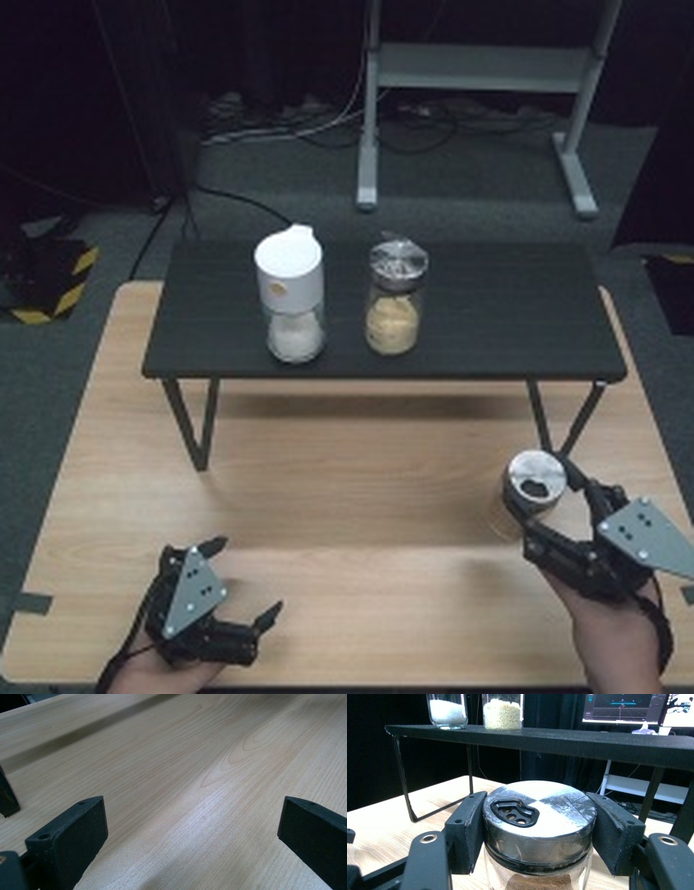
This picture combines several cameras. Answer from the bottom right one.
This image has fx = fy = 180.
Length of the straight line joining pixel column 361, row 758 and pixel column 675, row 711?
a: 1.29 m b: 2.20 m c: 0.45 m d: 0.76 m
b: 2.20 m
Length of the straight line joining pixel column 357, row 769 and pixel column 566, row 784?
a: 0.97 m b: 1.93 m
b: 1.93 m
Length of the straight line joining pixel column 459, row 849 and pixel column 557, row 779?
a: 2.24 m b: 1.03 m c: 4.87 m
a: 2.24 m
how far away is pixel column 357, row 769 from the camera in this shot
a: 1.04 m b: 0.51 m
a: 1.04 m
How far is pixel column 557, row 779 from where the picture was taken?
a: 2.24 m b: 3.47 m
a: 2.24 m
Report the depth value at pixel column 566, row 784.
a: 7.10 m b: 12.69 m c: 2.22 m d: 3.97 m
c: 2.22 m
